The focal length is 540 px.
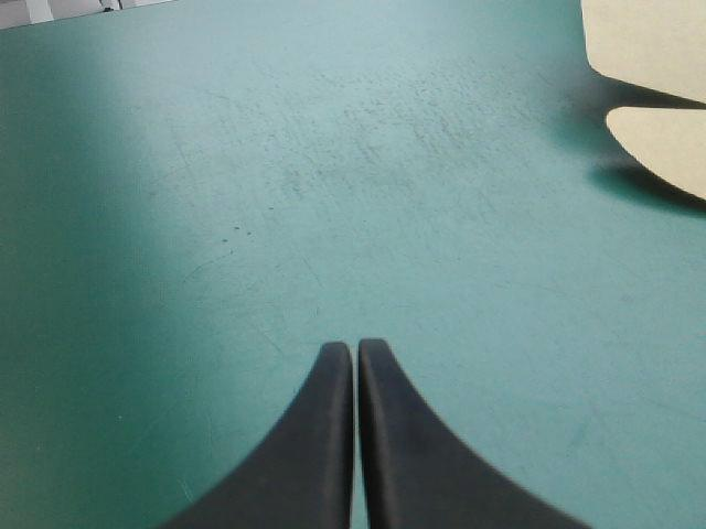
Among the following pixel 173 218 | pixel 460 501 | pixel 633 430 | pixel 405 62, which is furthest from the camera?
pixel 405 62

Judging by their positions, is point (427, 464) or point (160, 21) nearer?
point (427, 464)

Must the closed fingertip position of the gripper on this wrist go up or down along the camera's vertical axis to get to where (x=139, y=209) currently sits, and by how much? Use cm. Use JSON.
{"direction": "up", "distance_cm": 5.2}

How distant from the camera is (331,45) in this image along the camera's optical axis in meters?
0.598

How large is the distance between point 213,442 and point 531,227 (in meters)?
0.251

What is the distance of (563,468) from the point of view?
0.269 m

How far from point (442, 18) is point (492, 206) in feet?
1.104

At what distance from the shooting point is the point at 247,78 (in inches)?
21.62

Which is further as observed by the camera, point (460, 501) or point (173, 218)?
point (173, 218)

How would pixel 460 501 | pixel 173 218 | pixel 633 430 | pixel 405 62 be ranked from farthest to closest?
pixel 405 62, pixel 173 218, pixel 633 430, pixel 460 501

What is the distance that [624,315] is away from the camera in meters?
0.332

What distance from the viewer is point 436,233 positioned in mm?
385

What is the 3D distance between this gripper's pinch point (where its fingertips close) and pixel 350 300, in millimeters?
225

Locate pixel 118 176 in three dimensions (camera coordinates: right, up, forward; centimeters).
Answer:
(-18.4, 4.8, 43.7)

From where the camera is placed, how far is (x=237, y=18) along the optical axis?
2.152ft

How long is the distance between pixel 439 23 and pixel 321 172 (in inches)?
11.89

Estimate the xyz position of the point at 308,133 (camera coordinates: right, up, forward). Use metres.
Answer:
(-0.036, 0.091, 0.478)

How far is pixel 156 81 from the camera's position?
54.8cm

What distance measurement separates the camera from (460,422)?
0.937 feet

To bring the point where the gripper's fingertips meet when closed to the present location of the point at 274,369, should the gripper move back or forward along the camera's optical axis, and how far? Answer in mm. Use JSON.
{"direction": "forward", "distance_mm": 191}

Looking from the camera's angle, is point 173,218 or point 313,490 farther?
point 173,218

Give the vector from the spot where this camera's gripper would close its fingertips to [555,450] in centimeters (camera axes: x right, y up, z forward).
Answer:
(10.1, -7.5, 15.5)

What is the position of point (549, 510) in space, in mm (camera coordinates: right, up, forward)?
(22, -30, 60)

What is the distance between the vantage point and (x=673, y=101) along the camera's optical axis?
502 millimetres

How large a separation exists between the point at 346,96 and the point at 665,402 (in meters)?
0.361

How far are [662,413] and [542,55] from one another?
1.309 ft

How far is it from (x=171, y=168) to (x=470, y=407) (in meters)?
0.298
